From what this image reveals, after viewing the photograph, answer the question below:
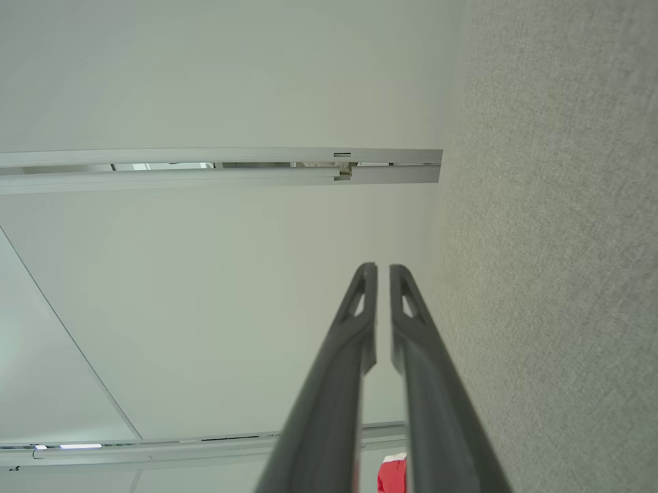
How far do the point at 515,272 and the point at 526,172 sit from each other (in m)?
0.070

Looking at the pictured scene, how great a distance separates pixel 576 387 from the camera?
0.170 meters

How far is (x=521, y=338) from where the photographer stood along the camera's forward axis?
8.76 inches

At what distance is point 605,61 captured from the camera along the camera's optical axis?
143 millimetres

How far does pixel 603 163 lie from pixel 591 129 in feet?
0.065

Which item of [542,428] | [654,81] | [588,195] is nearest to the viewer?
[654,81]

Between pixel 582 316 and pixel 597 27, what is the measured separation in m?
0.147

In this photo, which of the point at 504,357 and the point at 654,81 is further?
the point at 504,357

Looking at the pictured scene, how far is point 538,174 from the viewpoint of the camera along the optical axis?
199 millimetres

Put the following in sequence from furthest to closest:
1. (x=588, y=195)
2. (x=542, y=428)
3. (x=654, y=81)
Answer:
1. (x=542, y=428)
2. (x=588, y=195)
3. (x=654, y=81)

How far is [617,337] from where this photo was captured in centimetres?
14.2

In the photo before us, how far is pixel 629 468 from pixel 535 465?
8.7cm

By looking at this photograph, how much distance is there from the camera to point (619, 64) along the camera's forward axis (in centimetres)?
13.5

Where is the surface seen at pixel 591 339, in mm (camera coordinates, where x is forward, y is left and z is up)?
(158, -134, -48)

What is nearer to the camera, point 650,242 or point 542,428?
point 650,242

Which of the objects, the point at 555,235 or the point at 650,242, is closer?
the point at 650,242

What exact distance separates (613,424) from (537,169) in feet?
0.478

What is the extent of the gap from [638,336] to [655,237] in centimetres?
4.4

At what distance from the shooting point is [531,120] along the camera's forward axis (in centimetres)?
20.4

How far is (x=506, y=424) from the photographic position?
0.248 m

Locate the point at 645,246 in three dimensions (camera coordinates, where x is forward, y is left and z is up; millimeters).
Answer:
(126, -132, 0)

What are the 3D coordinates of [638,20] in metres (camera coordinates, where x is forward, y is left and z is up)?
(0.124, -0.131, 0.097)

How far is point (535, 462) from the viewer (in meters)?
0.211
